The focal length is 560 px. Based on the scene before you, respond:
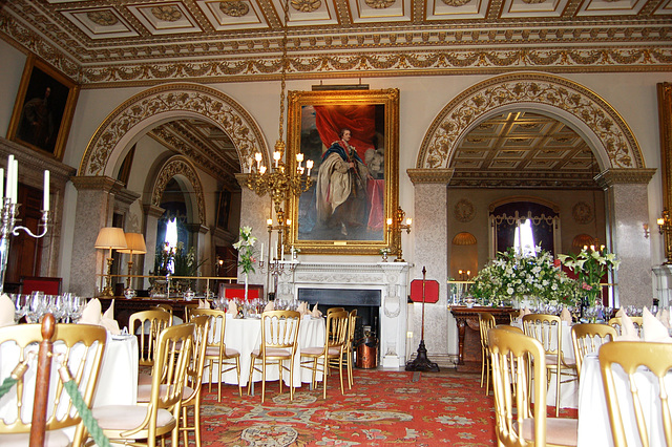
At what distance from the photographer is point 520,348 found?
7.24ft

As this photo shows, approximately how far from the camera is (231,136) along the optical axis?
952 cm

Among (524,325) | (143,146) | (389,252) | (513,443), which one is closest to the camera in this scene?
(513,443)

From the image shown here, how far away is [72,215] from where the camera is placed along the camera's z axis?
981cm

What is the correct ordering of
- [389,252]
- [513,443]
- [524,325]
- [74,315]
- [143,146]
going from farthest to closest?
[143,146], [389,252], [524,325], [74,315], [513,443]

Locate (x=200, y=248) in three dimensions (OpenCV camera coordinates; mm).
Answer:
(-3565, 647, 14797)

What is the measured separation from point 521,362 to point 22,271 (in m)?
8.78

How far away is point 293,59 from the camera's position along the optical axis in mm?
9594

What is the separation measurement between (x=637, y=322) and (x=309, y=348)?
316 cm

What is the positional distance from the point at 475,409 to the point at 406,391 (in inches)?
41.6

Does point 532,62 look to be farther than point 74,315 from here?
Yes

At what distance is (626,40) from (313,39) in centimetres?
493

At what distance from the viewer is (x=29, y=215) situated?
9148 mm

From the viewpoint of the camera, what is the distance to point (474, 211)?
16.6 metres

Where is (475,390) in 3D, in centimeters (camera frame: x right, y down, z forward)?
(157, 189, 636)

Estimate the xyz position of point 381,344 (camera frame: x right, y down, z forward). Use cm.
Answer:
(70, 185, 862)

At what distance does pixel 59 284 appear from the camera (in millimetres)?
8469

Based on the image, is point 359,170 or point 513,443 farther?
point 359,170

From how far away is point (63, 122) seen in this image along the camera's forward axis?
9.69 meters

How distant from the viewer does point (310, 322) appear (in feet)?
20.6

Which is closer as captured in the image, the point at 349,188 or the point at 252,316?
the point at 252,316

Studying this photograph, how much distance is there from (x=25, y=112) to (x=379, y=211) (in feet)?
18.8

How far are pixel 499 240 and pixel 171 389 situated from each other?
47.1 feet
